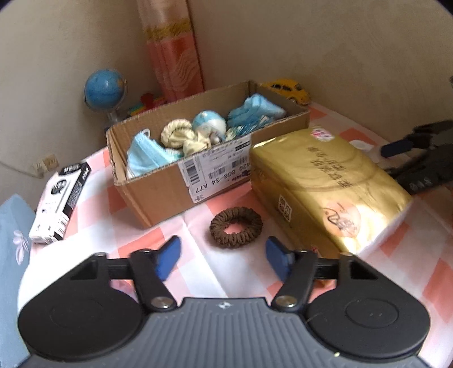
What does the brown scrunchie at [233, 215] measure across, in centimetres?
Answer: around 4.8 cm
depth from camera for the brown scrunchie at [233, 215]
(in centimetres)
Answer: around 20.2 cm
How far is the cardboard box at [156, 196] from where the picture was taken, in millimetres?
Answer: around 189 mm
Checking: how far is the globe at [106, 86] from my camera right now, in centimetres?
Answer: around 74.1 cm
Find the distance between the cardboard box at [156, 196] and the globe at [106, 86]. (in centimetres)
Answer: around 85.1 cm
